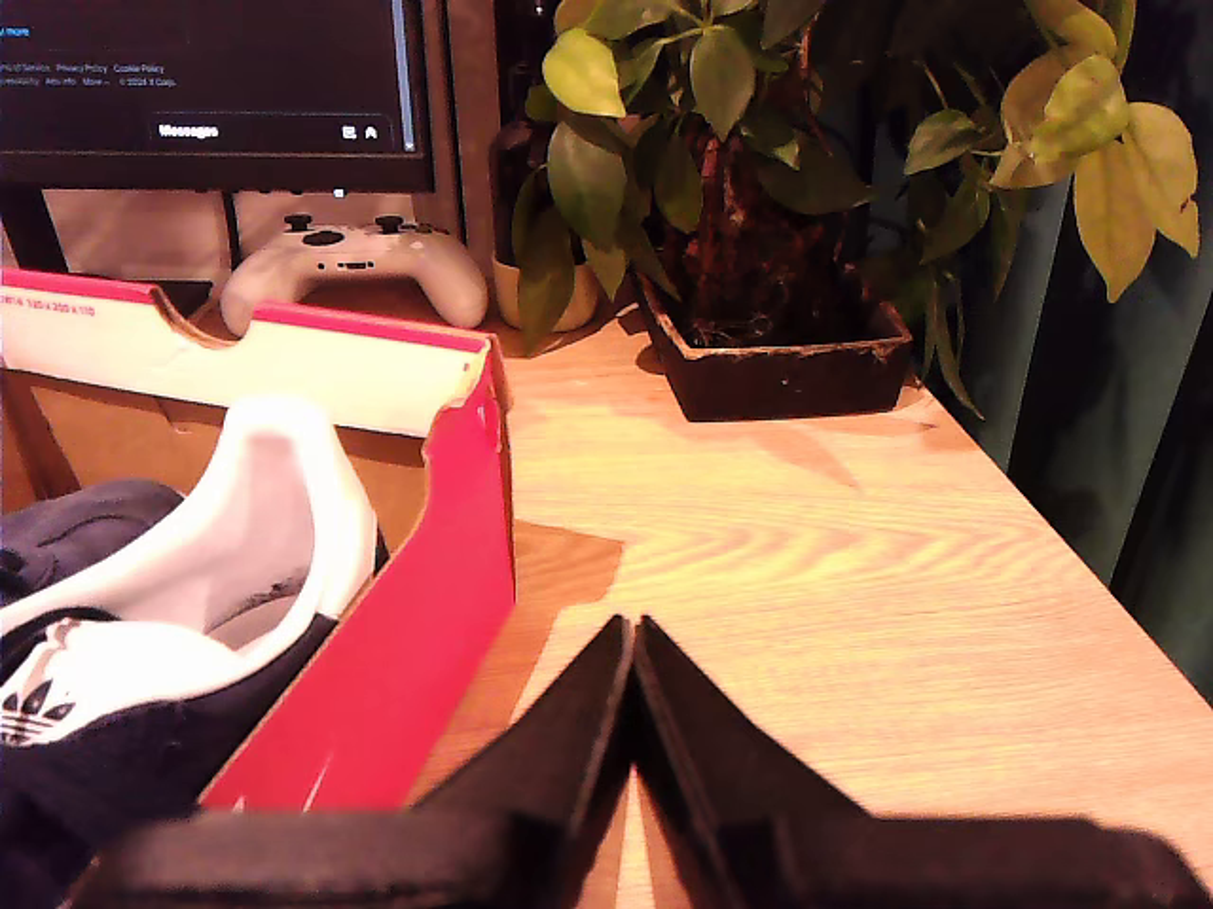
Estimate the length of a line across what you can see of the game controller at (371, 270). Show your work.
Real size ≈ 14.5 cm
Edge pixels: (232, 275), (477, 267)
Size in the image = √((477 - 232)² + (275 - 267)²) = 245 px
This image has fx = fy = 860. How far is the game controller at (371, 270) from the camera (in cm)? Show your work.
Depth = focal length × real size / size in the image = 860 × 14.5 / 245 = 50.9 cm
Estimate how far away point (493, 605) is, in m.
0.304
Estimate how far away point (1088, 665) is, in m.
0.301
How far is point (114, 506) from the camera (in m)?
0.276
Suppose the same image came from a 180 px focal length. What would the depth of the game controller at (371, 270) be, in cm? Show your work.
Depth = focal length × real size / size in the image = 180 × 14.5 / 245 = 10.7 cm
